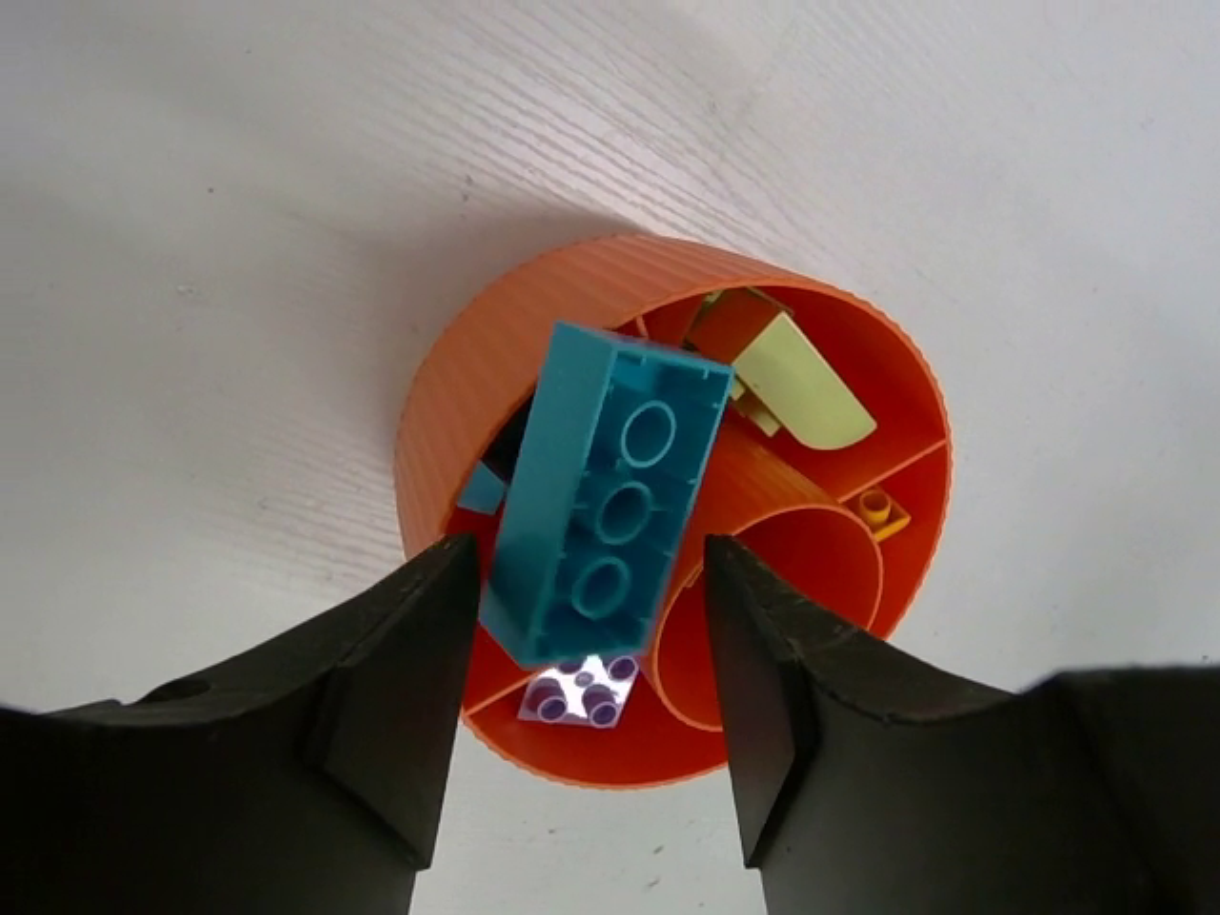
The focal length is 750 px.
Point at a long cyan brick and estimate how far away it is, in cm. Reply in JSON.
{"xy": [610, 498], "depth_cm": 13.1}
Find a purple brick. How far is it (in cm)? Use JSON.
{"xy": [582, 691], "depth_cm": 21.6}
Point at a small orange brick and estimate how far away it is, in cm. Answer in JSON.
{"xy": [879, 509], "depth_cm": 22.1}
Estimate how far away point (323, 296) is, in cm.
21.7
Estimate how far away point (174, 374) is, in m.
0.210
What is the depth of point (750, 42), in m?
0.233
